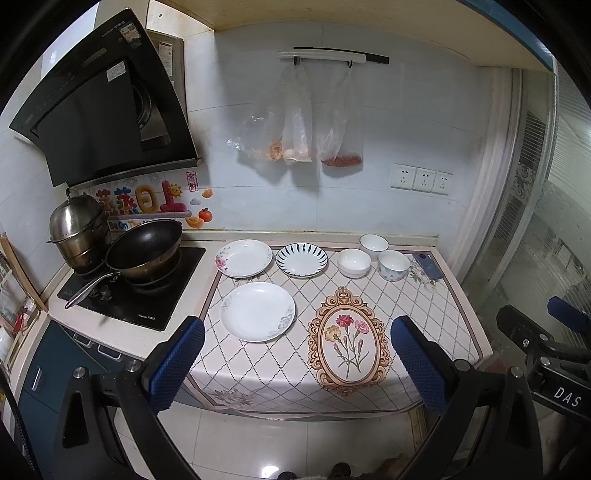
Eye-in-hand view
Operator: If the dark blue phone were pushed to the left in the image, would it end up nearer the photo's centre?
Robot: yes
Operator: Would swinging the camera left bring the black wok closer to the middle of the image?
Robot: yes
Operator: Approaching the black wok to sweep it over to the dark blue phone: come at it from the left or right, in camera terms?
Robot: left
